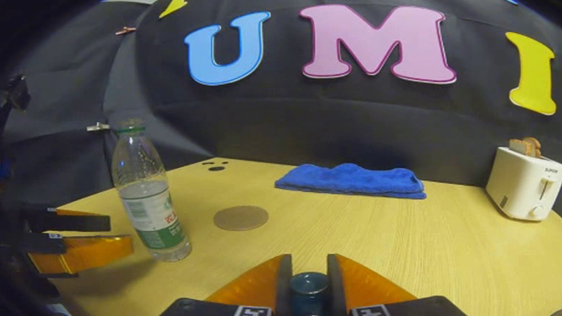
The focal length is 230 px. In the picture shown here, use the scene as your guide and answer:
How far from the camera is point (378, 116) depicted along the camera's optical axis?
1.677 feet

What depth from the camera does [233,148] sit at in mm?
779

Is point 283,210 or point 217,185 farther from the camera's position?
point 217,185

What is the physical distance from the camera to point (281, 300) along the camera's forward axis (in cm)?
7.9

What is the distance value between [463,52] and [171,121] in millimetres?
1045

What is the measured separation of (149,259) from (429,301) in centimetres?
35.1

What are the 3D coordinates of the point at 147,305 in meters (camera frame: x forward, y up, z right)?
(0.170, -0.186, -0.166)

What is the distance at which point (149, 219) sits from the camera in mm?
229

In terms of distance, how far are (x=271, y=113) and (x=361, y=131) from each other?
0.267m

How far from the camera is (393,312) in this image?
5.5 centimetres

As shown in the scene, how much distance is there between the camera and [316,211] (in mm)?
406

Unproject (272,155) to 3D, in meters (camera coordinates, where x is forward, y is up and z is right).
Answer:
(0.715, 0.008, -0.028)

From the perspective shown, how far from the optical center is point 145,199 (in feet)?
0.731

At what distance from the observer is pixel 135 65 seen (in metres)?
0.853

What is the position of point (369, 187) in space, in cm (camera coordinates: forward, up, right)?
(46.1, -7.2, 19.6)

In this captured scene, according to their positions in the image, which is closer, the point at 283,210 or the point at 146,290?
the point at 146,290

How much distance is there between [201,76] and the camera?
0.704 m

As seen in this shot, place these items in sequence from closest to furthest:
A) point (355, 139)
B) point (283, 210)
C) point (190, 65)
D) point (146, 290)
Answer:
1. point (146, 290)
2. point (283, 210)
3. point (355, 139)
4. point (190, 65)

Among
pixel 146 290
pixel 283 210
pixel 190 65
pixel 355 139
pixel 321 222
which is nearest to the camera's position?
pixel 146 290

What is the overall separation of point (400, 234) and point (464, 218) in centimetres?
15.7

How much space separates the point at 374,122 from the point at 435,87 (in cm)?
19.0

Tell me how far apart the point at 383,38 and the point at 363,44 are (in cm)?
5.3

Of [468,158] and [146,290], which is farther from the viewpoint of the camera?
[468,158]
